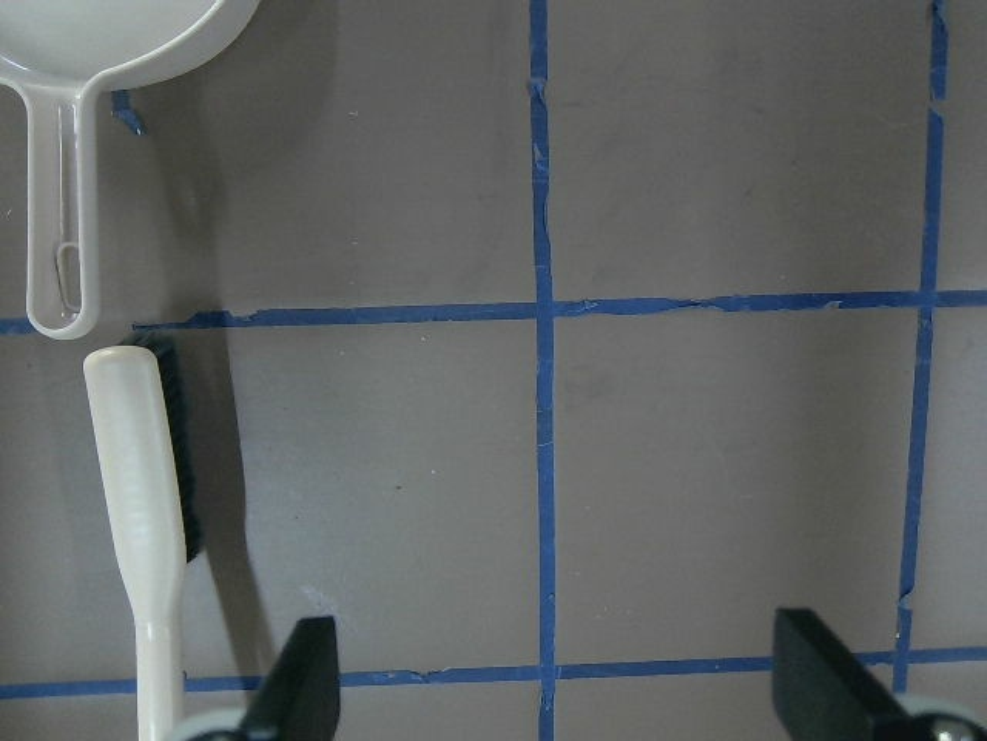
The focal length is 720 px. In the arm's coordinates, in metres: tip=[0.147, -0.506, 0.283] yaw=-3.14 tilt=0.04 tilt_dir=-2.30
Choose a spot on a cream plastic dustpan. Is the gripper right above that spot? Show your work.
Cream plastic dustpan: pixel (67, 50)
Where the gripper would land: (506, 425)
Offset right in the image ≈ -0.249 m
Offset up in the image ≈ 0.225 m
Image right, in the arm's axes = (cos(yaw), sin(yaw)) = (cos(-3.14), sin(-3.14)) = (-1.000, -0.002)
Image up, in the arm's axes = (-sin(yaw), cos(yaw)) = (0.002, -1.000)
Move = offset right * image right + offset up * image up = -0.249 * (-1.000, -0.002) + 0.225 * (0.002, -1.000) = (0.249, -0.225) m
Goal = tip + move = (0.147, -0.506) + (0.249, -0.225) = (0.396, -0.731) m
Distance to move = sqrt(0.249^2 + (-0.225)^2) = 0.336 m
Lined up (within 0.02 m)? 0.336 >= 0.02, so no
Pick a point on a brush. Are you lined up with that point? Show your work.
Brush: pixel (145, 474)
Where the gripper would land: (506, 425)
Offset right in the image ≈ -0.198 m
Offset up in the image ≈ -0.014 m
Image right, in the arm's axes = (cos(yaw), sin(yaw)) = (cos(-3.14), sin(-3.14)) = (-1.000, -0.002)
Image up, in the arm's axes = (-sin(yaw), cos(yaw)) = (0.002, -1.000)
Move = offset right * image right + offset up * image up = -0.198 * (-1.000, -0.002) + (-0.014) * (0.002, -1.000) = (0.198, 0.014) m
Goal = tip + move = (0.147, -0.506) + (0.198, 0.014) = (0.345, -0.492) m
Distance to move = sqrt(0.198^2 + 0.014^2) = 0.198 m
Lined up (within 0.02 m)? 0.198 >= 0.02, so no
